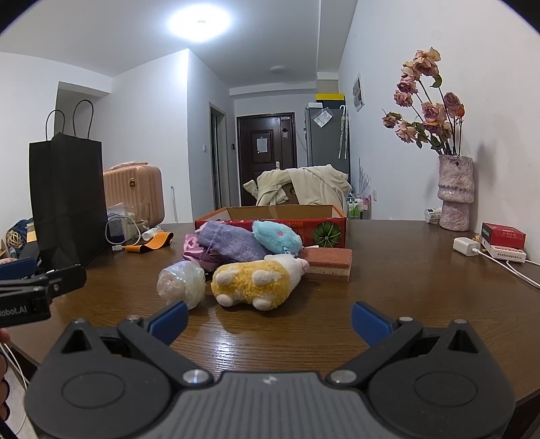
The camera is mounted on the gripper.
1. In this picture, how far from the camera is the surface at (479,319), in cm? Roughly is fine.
22 centimetres
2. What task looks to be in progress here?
unclear, maybe tabletop pick-up or sorting
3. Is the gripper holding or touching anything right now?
nothing, it's empty
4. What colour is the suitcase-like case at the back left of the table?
It's a pinkish tan.
